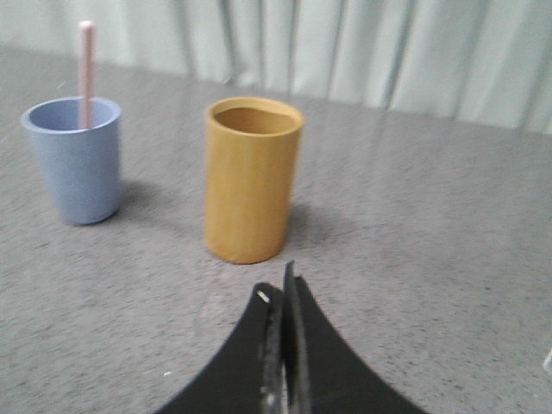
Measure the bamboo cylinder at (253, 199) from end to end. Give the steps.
Real size ≈ 15.0 cm
Endpoints: (252, 262), (255, 97)
Apparent size = √((255 − 252)² + (262 − 97)²) = 165 px
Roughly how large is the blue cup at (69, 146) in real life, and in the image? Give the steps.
Real size ≈ 11.9 cm
Endpoints: (69, 221), (70, 97)
Apparent size = √((70 − 69)² + (221 − 97)²) = 124 px
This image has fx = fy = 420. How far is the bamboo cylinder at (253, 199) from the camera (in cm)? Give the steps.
Distance from the camera = focal length × real size / apparent size = 420 × 15.0 / 165 = 38.2 cm
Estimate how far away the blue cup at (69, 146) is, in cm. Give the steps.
Distance from the camera = focal length × real size / apparent size = 420 × 11.9 / 124 = 40.3 cm
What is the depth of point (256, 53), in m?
0.749
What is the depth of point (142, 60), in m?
0.811
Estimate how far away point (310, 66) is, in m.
0.740
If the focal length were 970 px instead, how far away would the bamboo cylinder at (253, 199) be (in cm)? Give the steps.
Distance from the camera = focal length × real size / apparent size = 970 × 15.0 / 165 = 88.2 cm
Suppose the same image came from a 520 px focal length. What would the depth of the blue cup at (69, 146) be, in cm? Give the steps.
Distance from the camera = focal length × real size / apparent size = 520 × 11.9 / 124 = 49.9 cm
